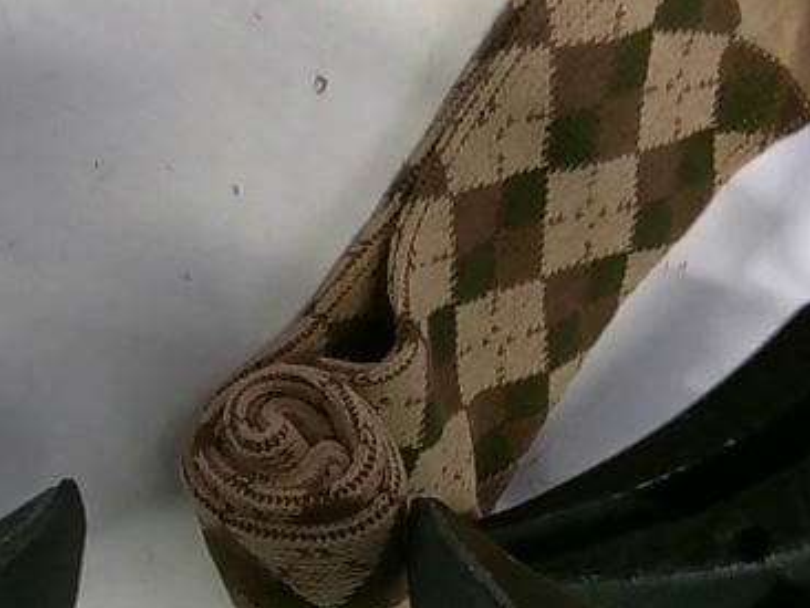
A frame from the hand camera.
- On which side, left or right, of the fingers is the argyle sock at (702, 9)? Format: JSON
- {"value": "right"}
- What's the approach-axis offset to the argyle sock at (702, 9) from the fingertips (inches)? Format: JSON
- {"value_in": 3.7}
